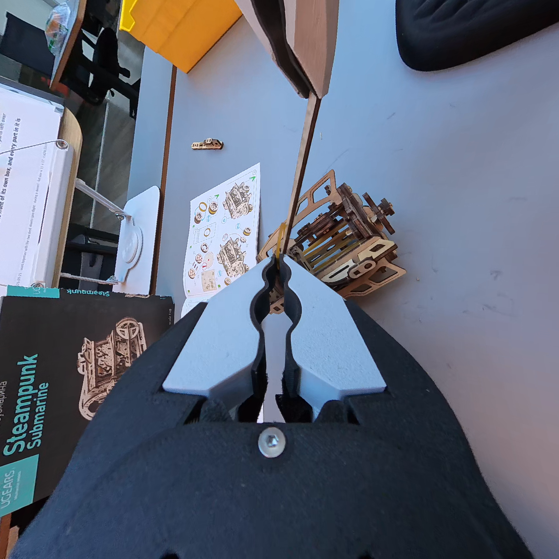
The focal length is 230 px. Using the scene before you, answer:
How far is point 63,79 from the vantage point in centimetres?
196.7

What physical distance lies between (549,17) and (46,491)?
1.718 ft

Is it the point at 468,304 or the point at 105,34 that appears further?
the point at 105,34

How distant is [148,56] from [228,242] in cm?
60.7

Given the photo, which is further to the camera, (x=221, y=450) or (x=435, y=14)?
(x=435, y=14)

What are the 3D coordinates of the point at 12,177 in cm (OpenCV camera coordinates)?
(-33.3, -12.8, 29.3)

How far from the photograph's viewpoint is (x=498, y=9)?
142 millimetres

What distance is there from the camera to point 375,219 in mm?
132

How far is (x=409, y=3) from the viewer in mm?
177

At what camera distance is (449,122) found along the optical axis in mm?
167

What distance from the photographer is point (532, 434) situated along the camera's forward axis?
0.12 m

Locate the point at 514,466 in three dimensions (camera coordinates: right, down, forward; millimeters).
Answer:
(128, 102, 128)

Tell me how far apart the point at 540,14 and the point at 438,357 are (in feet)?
0.70

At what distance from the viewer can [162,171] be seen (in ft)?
1.44

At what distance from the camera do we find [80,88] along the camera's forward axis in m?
2.09

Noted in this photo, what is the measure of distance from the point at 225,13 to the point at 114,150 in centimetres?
377.6

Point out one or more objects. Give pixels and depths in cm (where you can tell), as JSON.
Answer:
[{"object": "black model box", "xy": [69, 363], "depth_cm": 24.8}, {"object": "thin wooden stick", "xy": [302, 169], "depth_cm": 13.0}, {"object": "black cushion", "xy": [484, 27], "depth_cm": 14.8}, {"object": "half-built wooden model", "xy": [341, 251]}, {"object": "grey table", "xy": [453, 211], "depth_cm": 15.9}, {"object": "yellow rubber band", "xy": [280, 235]}]

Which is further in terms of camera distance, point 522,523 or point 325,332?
point 522,523
